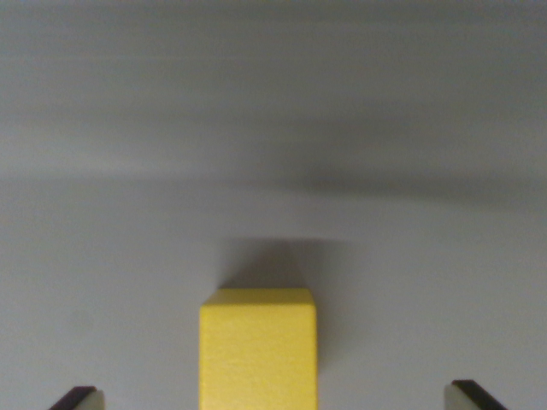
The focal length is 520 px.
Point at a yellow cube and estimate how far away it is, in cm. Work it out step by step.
Position in the image: (257, 332)
Edges: (200, 349), (316, 349)
Apparent size = 316 - 200 = 116 px
True size ≈ 4.3 cm
Depth = focal length * true size / apparent size = 520 * 4.3 / 116 = 19.3 cm
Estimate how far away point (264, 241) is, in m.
0.237
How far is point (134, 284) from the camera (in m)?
0.238
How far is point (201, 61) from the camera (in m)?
0.234
